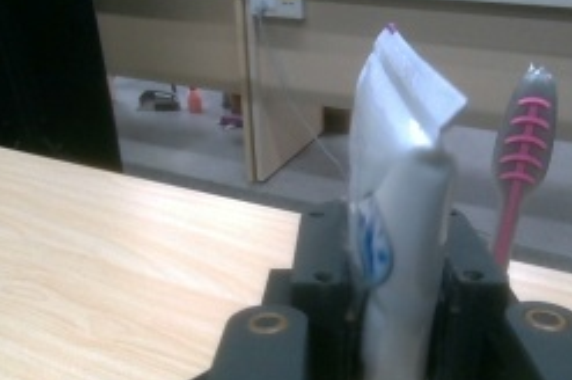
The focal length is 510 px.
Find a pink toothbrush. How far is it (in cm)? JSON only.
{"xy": [519, 149], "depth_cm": 11.7}
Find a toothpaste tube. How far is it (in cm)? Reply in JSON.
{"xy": [399, 218], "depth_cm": 7.1}
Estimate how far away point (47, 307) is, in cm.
31.9
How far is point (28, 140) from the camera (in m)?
1.373
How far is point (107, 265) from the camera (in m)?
0.359
